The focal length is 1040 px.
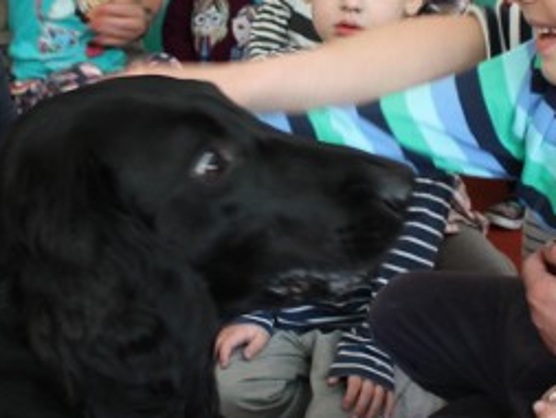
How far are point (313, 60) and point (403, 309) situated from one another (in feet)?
1.33

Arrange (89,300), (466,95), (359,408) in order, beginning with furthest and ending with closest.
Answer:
1. (359,408)
2. (466,95)
3. (89,300)

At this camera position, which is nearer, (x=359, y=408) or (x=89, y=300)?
(x=89, y=300)

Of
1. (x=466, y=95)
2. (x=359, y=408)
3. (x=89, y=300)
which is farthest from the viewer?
(x=359, y=408)

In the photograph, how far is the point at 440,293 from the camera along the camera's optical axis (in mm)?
1441

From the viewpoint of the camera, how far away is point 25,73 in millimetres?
2575

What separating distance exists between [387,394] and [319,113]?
0.66 m

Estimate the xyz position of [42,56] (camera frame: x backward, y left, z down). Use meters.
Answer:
(-2.56, 0.58, -0.38)

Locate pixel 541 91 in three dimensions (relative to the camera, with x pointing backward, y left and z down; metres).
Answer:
(-1.14, -0.29, -0.13)

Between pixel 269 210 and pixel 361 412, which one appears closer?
pixel 269 210

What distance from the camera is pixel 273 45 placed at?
8.02 ft

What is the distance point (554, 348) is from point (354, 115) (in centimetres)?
34

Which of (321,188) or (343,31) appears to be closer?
(321,188)

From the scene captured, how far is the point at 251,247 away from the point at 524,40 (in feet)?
1.64

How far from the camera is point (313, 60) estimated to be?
1237 millimetres

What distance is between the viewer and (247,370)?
188 cm

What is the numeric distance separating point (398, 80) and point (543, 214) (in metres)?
0.24

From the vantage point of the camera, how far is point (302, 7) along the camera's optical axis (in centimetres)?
243

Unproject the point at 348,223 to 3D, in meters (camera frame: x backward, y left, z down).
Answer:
(-1.02, -0.07, 0.01)

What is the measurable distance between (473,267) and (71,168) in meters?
1.26

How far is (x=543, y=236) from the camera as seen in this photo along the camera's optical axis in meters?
1.33

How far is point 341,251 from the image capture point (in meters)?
1.03

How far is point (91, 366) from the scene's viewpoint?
35.7 inches
